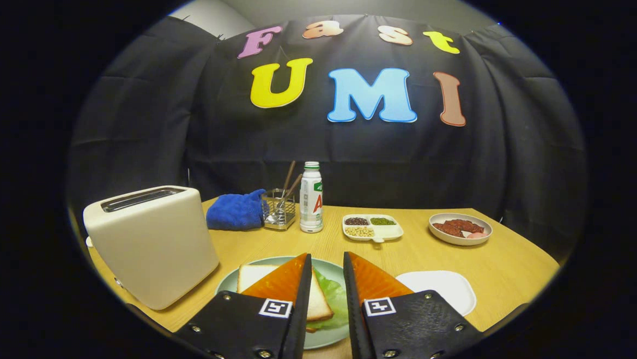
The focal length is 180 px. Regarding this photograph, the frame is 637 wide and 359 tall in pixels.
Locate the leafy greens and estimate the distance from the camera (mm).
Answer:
[336, 300], 180 mm

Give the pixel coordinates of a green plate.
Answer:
(324, 338)

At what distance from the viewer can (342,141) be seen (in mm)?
692

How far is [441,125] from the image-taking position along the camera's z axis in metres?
0.597

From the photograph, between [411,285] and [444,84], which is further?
[444,84]

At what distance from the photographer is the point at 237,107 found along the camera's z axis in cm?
77.7

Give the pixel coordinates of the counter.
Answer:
(498, 270)

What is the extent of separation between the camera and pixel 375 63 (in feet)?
2.020

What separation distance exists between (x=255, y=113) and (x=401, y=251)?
0.844 m

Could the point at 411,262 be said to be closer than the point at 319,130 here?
Yes

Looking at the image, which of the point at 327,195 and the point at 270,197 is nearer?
the point at 270,197

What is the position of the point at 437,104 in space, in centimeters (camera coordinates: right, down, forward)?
(51.0, -38.3, 58.3)

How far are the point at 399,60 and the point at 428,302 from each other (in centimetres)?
94.4

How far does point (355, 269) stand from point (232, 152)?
861mm

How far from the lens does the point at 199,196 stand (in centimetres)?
23.1

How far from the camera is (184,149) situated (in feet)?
2.838

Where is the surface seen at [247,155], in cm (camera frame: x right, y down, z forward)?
(-33.6, -13.1, 78.8)

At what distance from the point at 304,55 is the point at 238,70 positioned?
40.2 centimetres

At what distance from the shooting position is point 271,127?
75.0 centimetres

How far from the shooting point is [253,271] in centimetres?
18.1
